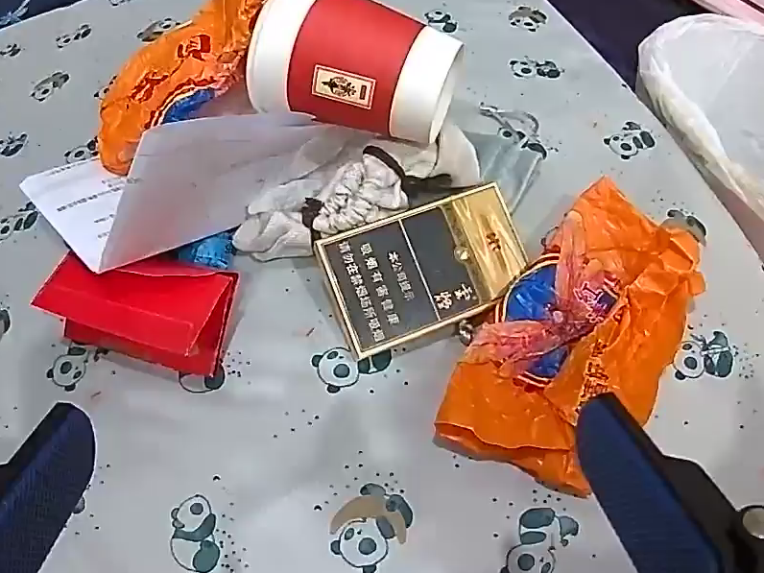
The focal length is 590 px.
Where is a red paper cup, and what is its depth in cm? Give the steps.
Location: (353, 62)
Edge pixels: (250, 35), (456, 79)
Size in pixels = √((456 − 250)² + (79 − 35)²) = 211 px
Actual size ≈ 9.2 cm
Depth = focal length × actual size ÷ size in pixels = 590 × 9.2 ÷ 211 = 25.7 cm
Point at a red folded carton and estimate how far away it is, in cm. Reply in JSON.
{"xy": [142, 312], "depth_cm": 24.6}
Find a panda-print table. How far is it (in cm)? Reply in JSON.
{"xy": [291, 566], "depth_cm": 20.3}
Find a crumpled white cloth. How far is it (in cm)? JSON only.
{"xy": [358, 187], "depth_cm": 27.8}
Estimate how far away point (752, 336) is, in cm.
23.8
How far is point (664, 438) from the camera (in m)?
0.22
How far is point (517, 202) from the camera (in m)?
0.31
